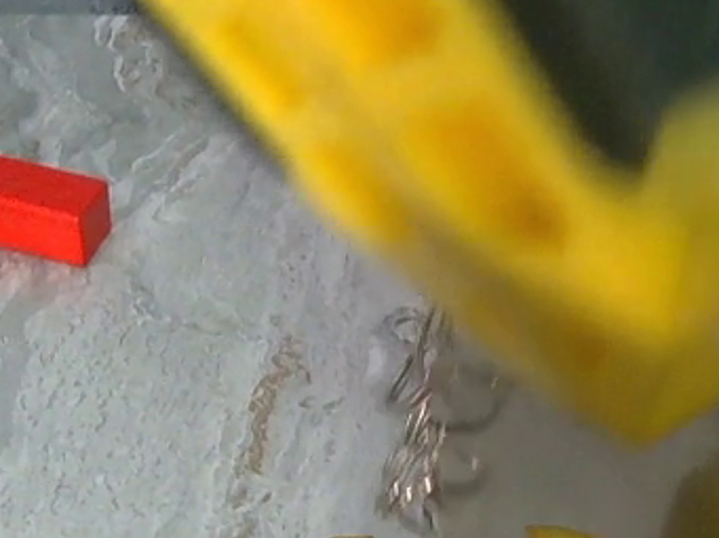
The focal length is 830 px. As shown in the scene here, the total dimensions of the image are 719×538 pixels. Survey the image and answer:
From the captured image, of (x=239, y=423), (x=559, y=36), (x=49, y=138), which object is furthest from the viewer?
(x=49, y=138)

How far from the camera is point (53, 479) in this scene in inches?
12.00

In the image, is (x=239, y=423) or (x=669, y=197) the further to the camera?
(x=239, y=423)

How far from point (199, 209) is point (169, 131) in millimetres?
71

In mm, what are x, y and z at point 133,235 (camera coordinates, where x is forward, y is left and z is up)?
(406, 107, 16)

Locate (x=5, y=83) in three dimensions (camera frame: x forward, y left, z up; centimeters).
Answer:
(48.5, 19.9, 10.5)

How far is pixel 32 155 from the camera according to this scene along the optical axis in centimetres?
44.1

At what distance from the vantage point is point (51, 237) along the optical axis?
1.231ft

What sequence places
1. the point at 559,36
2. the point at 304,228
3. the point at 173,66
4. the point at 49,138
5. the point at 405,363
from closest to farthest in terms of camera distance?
the point at 559,36 → the point at 405,363 → the point at 304,228 → the point at 49,138 → the point at 173,66

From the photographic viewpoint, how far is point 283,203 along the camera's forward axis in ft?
1.441

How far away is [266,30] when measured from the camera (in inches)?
1.82

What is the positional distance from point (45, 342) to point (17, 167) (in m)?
0.086

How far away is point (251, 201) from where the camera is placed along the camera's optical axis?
43.7cm

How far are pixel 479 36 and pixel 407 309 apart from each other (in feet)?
1.187

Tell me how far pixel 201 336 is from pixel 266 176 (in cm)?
12.2

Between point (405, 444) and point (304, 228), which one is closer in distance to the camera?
point (405, 444)

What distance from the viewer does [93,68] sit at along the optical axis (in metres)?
0.509

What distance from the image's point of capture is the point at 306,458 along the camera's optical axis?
324 millimetres

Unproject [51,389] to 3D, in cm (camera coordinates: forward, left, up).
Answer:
(33.3, 11.9, -4.7)

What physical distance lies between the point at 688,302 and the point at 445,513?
11.25 inches

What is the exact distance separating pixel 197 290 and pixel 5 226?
86mm

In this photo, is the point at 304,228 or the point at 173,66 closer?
the point at 304,228

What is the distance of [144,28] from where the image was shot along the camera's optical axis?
21.92 inches
